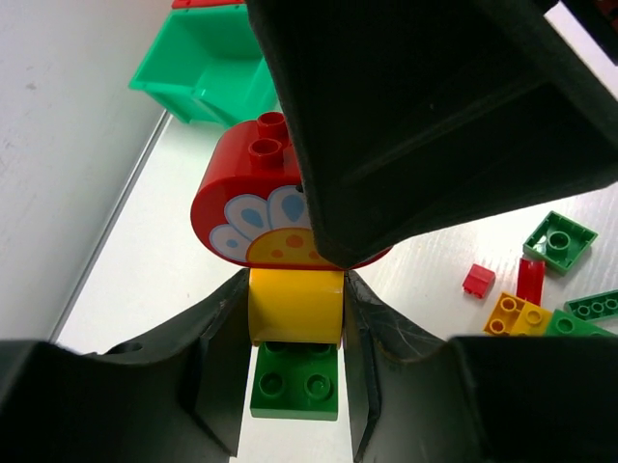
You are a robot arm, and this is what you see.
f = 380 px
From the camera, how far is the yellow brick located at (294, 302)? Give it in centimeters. around 12.5 cm
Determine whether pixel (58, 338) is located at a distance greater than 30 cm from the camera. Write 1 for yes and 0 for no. 1
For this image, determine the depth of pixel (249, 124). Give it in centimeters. around 11.9 cm
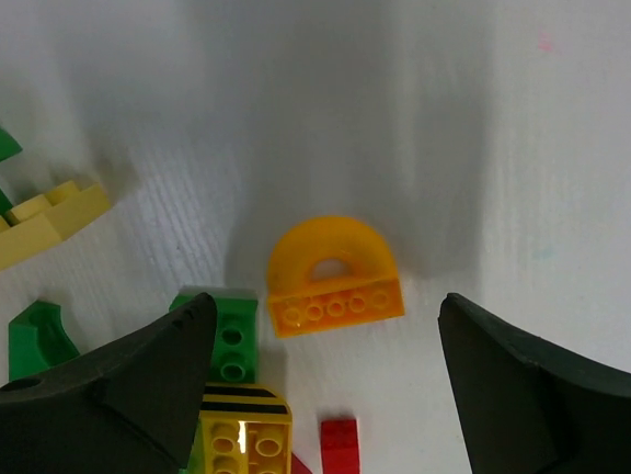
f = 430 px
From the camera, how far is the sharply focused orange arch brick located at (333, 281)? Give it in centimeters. around 15.6 cm
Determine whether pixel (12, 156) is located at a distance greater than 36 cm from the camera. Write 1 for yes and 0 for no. 0
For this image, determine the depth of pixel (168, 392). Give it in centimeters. around 10.6 cm
